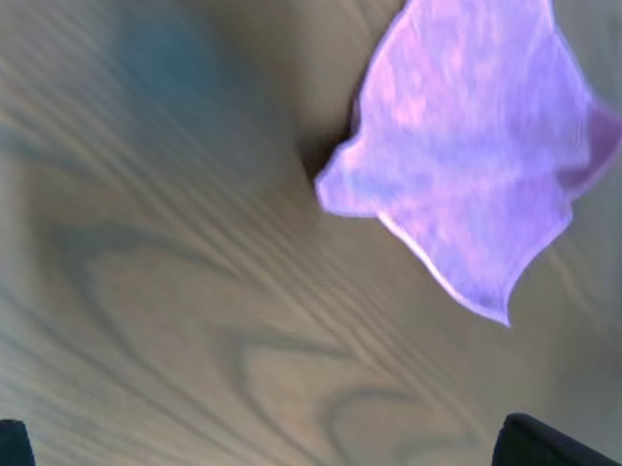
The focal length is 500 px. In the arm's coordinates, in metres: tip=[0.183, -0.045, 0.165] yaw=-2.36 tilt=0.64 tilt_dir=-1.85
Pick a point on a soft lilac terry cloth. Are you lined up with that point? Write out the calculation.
Soft lilac terry cloth: at (488, 139)
Spot straight below the gripper: (51, 283)
Offset right in the picture ~ 0.334 m
Offset up in the picture ~ 0.087 m
Picture right, in the arm's axes = (cos(yaw), sin(yaw)) = (cos(-2.36), sin(-2.36)) = (-0.710, -0.704)
Picture up, in the arm's axes = (-sin(yaw), cos(yaw)) = (0.704, -0.710)
Move = offset right * picture right + offset up * picture up = 0.334 * (-0.710, -0.704) + 0.087 * (0.704, -0.710) = (-0.176, -0.297) m
Target = tip + move = (0.183, -0.045) + (-0.176, -0.297) = (0.007, -0.342) m
Distance to move = sqrt((-0.176)**2 + (-0.297)**2) = 0.345 m
Lined up (within 0.02 m)? 0.345 >= 0.02, so no
